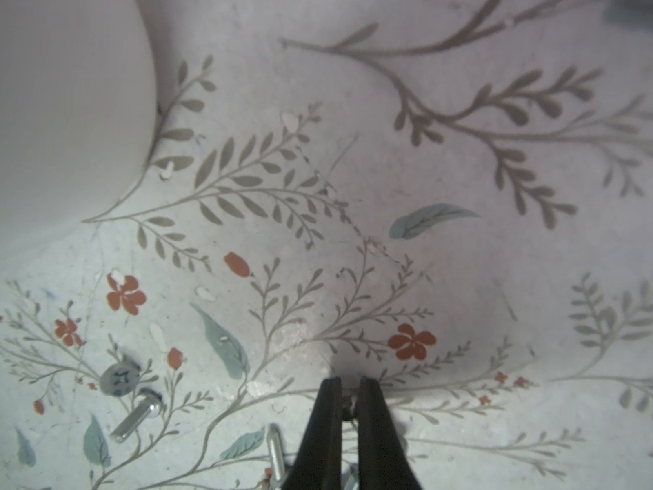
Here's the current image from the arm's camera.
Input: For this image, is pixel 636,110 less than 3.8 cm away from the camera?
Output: no
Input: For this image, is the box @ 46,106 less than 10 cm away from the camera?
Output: yes
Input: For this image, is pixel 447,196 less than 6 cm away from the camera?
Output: no
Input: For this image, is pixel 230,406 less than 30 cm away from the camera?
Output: yes
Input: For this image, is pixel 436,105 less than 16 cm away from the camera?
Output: yes
